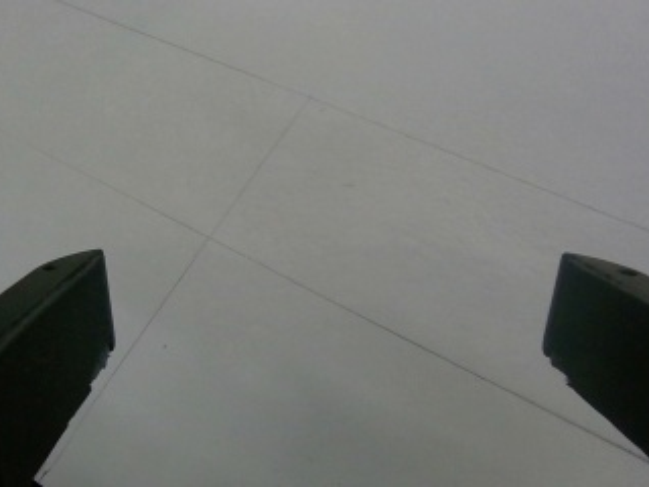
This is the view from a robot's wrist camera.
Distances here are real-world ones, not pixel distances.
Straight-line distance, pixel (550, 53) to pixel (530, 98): 36 mm.
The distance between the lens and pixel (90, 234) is 188 mm.
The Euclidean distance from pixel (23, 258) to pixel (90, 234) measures 30 mm.
